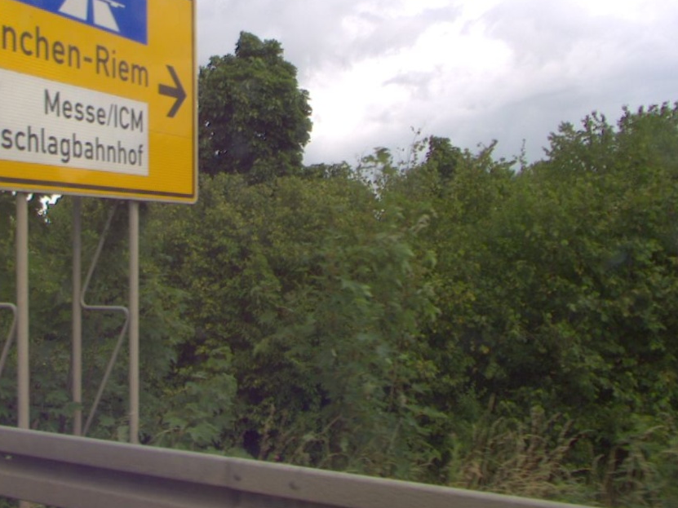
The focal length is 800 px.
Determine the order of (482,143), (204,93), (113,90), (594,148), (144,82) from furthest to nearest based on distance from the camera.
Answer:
(594,148)
(482,143)
(204,93)
(144,82)
(113,90)

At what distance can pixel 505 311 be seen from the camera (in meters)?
12.3

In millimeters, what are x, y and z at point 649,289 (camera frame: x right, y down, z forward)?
(4080, 466, 11920)

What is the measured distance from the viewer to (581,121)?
1811 inches

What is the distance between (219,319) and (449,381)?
4.04 meters

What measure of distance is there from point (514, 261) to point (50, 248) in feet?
32.1

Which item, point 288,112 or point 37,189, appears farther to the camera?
point 288,112

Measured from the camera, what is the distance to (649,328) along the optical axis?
1183cm

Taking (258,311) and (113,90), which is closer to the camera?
(113,90)

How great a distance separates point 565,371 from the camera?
12.5 meters

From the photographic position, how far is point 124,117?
504 cm

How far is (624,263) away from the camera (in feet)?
42.7

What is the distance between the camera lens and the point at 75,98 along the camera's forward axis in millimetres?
4606

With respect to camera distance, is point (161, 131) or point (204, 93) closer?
point (161, 131)

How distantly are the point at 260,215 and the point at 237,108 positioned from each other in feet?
15.4

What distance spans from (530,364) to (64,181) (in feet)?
31.0

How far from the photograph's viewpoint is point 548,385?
12.8m

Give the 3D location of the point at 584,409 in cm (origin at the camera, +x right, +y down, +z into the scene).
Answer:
(337, 213, 1228)

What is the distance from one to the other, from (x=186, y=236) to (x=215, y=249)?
872 mm

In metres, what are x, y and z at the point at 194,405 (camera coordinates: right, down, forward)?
(-2.54, 2.58, 13.96)

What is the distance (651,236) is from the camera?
12916 millimetres

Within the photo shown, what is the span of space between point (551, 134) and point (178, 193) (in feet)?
154

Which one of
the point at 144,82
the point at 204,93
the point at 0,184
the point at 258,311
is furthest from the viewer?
the point at 258,311
